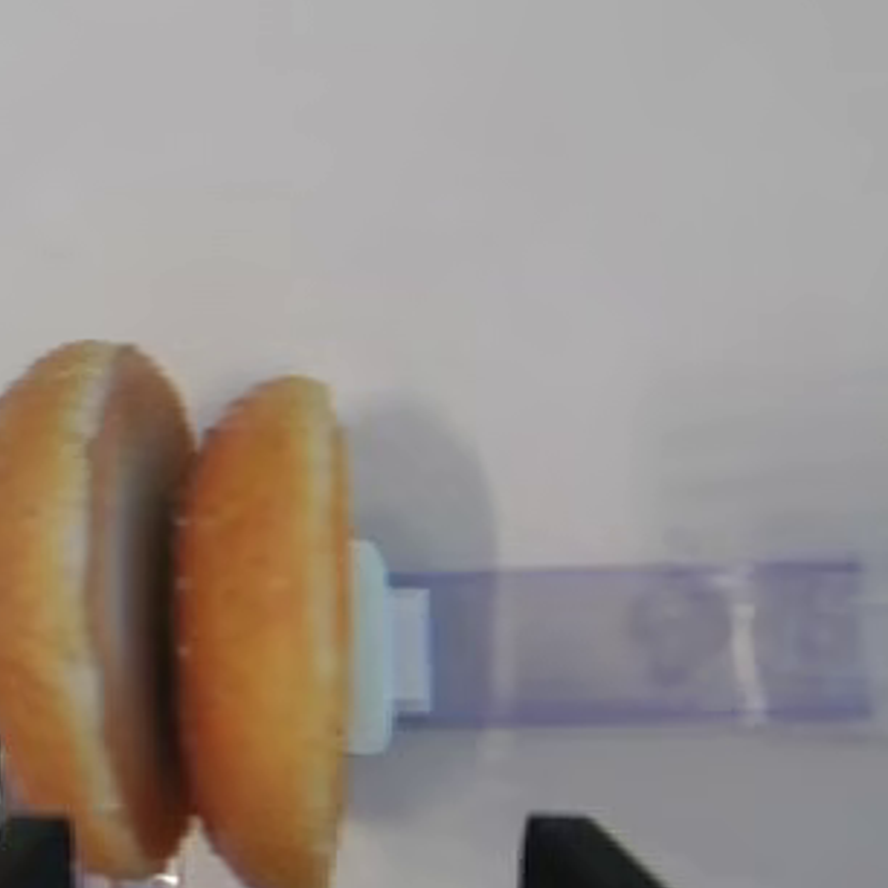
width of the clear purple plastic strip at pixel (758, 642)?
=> 3.3 cm
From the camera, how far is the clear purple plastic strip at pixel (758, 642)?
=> 29.9 cm
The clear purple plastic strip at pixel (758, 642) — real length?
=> 9.0 cm
